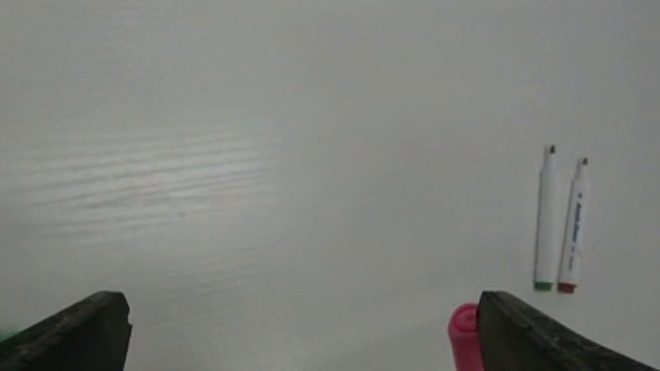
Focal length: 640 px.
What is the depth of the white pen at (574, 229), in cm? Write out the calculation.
Actual size ≈ 11.2 cm
Edges: (567, 293), (583, 158)
Size in pixels = sqrt((583 - 567)^2 + (293 - 158)^2) = 136 px
Distance from the camera = focal length * actual size / size in pixels = 640 * 11.2 / 136 = 52.7 cm
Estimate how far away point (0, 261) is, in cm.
26.5
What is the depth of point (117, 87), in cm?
29.7
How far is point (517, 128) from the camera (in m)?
0.47
